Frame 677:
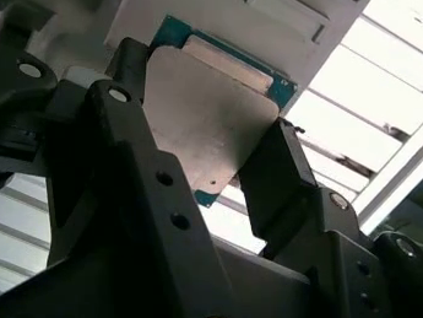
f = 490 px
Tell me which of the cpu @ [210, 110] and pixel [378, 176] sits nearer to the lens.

The cpu @ [210, 110].

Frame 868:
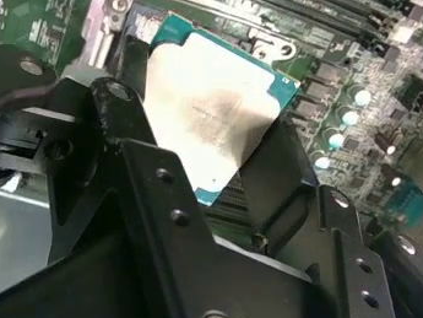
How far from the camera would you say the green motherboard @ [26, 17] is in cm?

21.1 centimeters.

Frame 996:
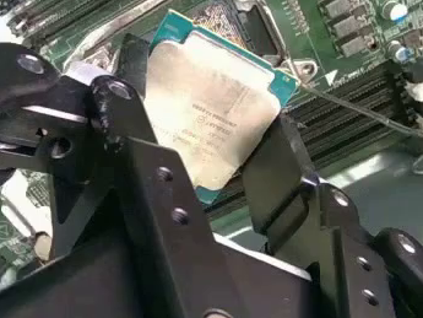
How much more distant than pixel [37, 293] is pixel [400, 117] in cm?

18.9 centimeters.

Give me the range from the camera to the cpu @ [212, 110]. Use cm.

14.4 centimeters.

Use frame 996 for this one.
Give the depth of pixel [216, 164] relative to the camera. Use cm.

15.5 centimeters.

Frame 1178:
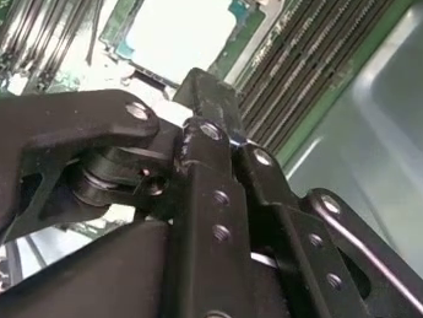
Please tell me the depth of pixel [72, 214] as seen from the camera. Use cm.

10.6 centimeters.

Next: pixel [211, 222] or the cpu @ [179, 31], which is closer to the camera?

Pixel [211, 222].

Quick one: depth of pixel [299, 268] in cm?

8.9 centimeters.

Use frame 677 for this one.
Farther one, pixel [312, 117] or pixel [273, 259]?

Pixel [312, 117].

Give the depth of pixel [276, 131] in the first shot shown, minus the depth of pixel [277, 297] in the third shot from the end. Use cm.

5.7 centimeters.

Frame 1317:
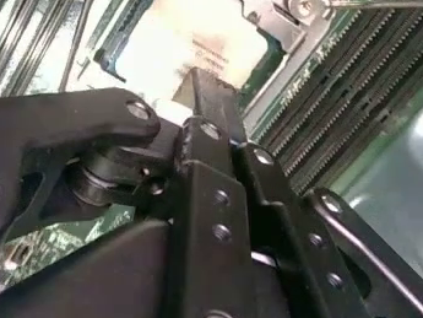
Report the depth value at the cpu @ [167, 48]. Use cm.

16.8 centimeters.

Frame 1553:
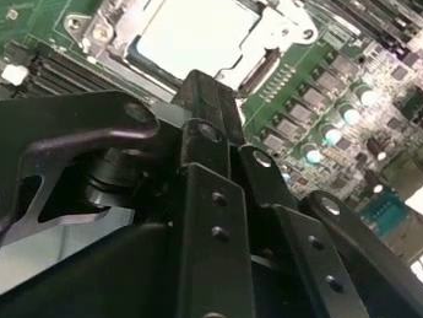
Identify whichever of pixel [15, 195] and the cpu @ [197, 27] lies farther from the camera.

The cpu @ [197, 27].

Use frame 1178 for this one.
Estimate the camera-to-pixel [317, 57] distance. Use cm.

24.8 centimeters.

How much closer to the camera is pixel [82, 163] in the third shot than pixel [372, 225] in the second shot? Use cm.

19.5 centimeters.

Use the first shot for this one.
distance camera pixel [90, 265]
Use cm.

7.3 centimeters.

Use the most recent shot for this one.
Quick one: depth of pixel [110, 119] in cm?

10.3 centimeters.

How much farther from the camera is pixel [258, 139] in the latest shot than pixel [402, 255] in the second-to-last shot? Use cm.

8.5 centimeters.

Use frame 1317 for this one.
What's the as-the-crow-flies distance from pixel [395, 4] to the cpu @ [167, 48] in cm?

8.3 centimeters.

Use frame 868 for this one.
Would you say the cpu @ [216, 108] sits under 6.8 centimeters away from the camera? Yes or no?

No.

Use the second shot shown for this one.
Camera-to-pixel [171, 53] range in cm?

13.4 centimeters.

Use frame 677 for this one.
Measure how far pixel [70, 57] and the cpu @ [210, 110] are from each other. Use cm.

21.5 centimeters.

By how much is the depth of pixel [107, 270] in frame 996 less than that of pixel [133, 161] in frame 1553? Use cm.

3.7 centimeters.

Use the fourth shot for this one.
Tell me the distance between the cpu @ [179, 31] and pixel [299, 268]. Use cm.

16.6 centimeters.

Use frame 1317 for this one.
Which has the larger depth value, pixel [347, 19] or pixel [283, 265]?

Pixel [347, 19].

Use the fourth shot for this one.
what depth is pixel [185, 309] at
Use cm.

6.4 centimeters.

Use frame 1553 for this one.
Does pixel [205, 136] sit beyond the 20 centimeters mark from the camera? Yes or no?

No.

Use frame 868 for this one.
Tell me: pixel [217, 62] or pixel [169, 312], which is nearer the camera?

Pixel [169, 312].

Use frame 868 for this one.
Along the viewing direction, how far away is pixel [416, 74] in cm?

25.3 centimeters.

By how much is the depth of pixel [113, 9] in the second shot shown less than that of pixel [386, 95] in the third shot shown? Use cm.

3.5 centimeters.

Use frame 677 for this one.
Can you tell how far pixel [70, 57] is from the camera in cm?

32.6 centimeters.

